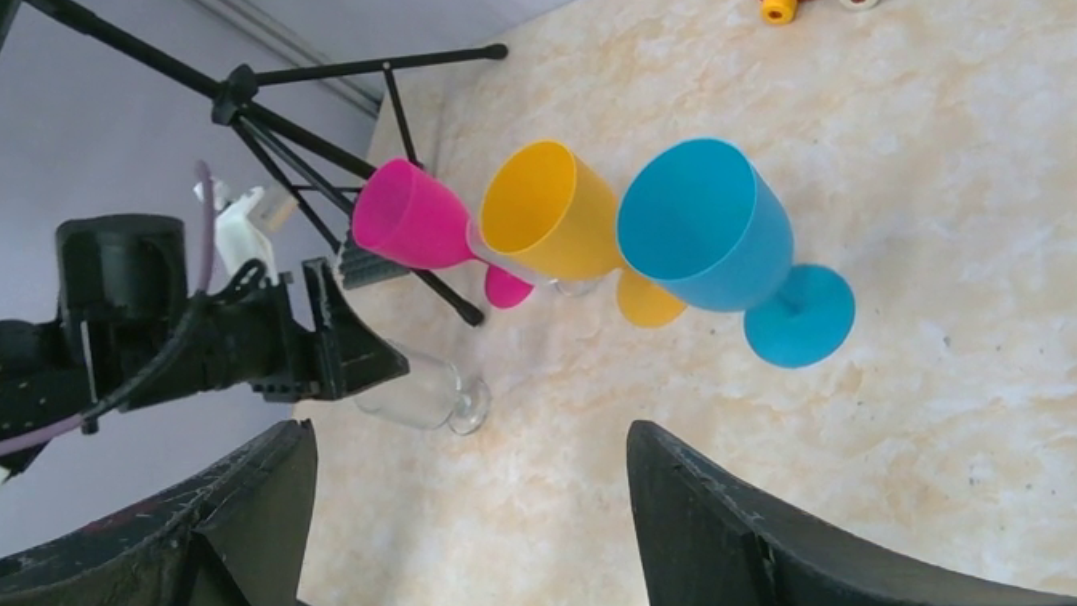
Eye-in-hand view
**Question:** the blue goblet, width
**Answer:** About 2.6 inches.

**Question:** Distance from camera: which is greater, the pink cup or the blue goblet?
**Answer:** The pink cup.

**Question:** Could you work out the distance between the pink cup located at (411, 218) and the blue goblet located at (702, 226)?
**Answer:** About 9.6 inches.

